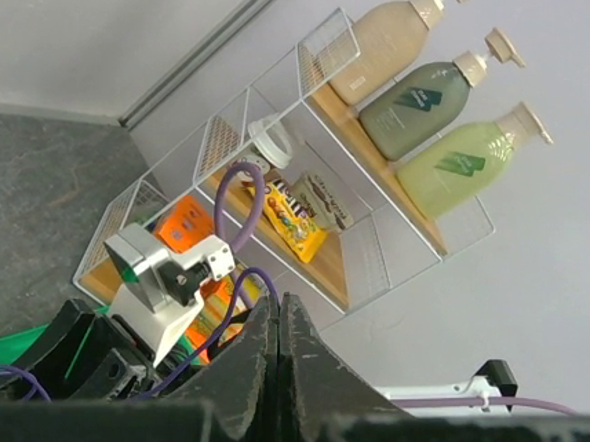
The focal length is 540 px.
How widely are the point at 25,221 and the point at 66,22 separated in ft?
0.961

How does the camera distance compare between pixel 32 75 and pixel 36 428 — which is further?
pixel 32 75

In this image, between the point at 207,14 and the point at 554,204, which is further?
the point at 207,14

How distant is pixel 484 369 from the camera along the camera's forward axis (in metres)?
0.518

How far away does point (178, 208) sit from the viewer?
821mm

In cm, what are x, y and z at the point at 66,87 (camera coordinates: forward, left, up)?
(90.4, 38.5, 22.5)

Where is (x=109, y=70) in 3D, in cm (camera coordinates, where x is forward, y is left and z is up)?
(93.4, 32.2, 26.1)

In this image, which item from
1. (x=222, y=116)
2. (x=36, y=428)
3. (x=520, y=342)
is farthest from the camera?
(x=520, y=342)

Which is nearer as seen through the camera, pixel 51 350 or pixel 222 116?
pixel 51 350

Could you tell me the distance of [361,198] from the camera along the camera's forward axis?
2.964 feet

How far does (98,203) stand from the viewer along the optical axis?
2.862 feet

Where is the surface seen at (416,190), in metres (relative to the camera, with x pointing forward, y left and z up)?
(0.710, -0.159, 0.039)

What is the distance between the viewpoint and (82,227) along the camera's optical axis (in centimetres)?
81.0

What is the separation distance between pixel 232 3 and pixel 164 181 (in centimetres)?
36.3

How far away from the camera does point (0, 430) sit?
0.032 m

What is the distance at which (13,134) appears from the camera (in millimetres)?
801

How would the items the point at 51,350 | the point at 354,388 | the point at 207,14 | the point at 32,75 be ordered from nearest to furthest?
the point at 354,388 → the point at 51,350 → the point at 32,75 → the point at 207,14

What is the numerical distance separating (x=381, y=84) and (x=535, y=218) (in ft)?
1.127

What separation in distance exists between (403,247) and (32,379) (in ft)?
2.200

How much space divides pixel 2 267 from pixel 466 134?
1.977ft

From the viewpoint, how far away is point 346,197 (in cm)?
89.4

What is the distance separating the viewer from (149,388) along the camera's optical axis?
11.58 inches

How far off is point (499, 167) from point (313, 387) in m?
0.660
